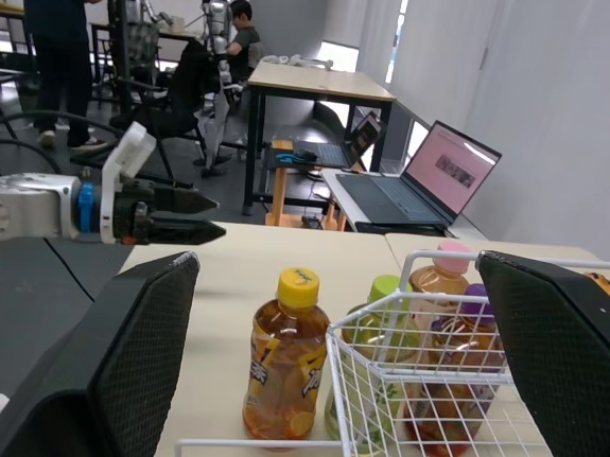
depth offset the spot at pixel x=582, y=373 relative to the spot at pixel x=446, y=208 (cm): -104.0
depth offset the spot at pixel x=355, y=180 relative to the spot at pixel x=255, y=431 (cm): 91.6
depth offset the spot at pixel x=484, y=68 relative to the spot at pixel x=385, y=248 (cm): 58.9
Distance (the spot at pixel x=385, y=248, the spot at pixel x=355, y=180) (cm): 61.1
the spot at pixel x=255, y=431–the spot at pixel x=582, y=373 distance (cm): 32.4
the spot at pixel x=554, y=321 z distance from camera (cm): 7.4
